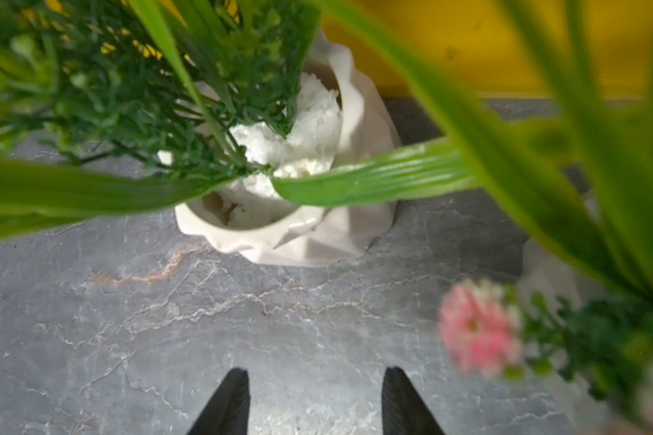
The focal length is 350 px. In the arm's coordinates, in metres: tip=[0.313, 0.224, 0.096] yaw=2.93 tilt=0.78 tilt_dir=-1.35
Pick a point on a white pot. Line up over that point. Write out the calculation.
White pot: pixel (314, 237)
Where the gripper would land: (378, 341)
Offset right in the image ≈ -0.009 m
Offset up in the image ≈ 0.041 m
Image right, in the arm's axes = (cos(yaw), sin(yaw)) = (cos(2.93), sin(2.93)) = (-0.978, 0.210)
Image up, in the arm's axes = (-sin(yaw), cos(yaw)) = (-0.210, -0.978)
Move = offset right · image right + offset up · image up = -0.009 · (-0.978, 0.210) + 0.041 · (-0.210, -0.978) = (0.000, -0.042) m
New position = tip + move = (0.313, 0.224) + (0.000, -0.042) = (0.313, 0.182) m
Length of the move = √(0.000² + (-0.042)²) = 0.042 m
Lined up to begin with (within 0.02 m)? 0.042 ≥ 0.02, so no
